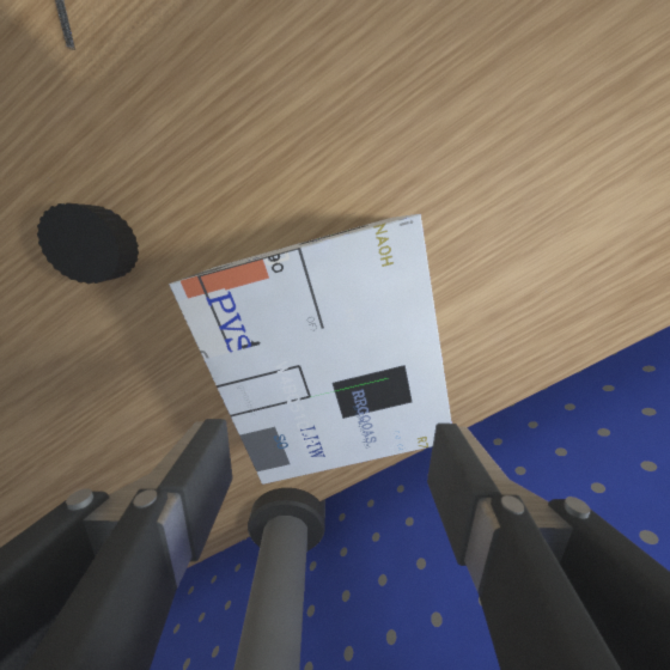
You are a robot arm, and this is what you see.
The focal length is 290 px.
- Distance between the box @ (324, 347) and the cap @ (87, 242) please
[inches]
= 7.7
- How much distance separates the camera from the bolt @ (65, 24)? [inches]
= 7.6
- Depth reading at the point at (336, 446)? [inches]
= 8.8
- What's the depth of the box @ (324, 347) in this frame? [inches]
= 7.7
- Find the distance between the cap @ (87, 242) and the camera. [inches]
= 8.7
